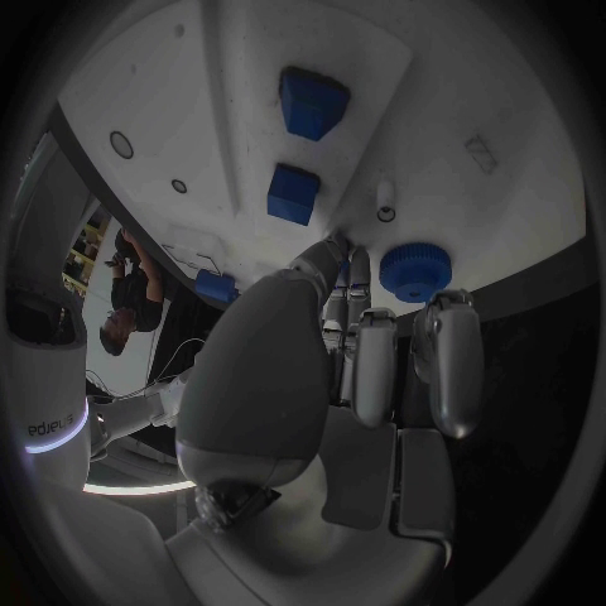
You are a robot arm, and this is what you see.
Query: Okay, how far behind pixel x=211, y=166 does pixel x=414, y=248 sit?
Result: 1.1 inches
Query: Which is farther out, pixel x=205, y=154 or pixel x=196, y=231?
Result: Pixel x=196, y=231
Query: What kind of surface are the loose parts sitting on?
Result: They are sitting on a smooth, pale tabletop.
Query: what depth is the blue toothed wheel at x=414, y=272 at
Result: 4.2 inches
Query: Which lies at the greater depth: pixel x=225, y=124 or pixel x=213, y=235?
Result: Pixel x=213, y=235
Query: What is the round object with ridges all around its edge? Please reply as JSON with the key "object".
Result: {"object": "gear"}
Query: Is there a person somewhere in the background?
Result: Yes, there is.
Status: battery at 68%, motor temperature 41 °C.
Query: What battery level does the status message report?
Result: 68%
